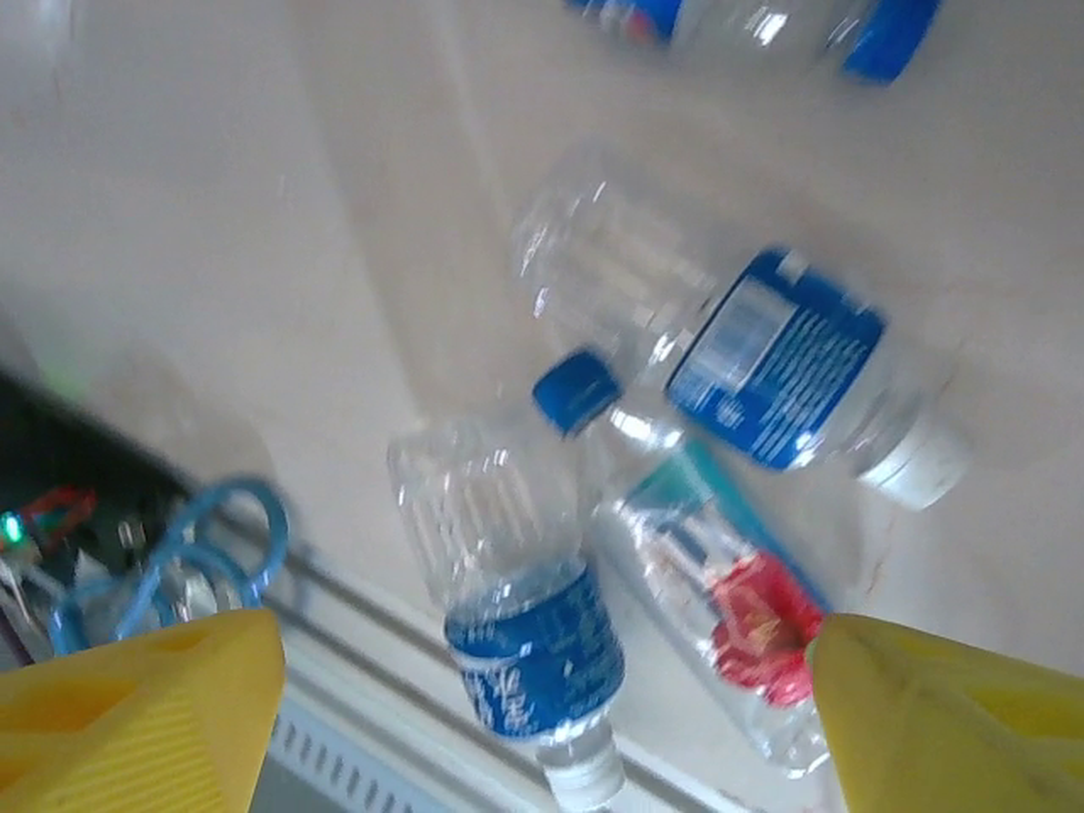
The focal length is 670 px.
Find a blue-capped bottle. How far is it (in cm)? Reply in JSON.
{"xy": [729, 591], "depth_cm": 21.8}
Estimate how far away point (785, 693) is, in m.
0.217
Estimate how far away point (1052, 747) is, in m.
0.061
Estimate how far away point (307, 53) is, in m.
0.306
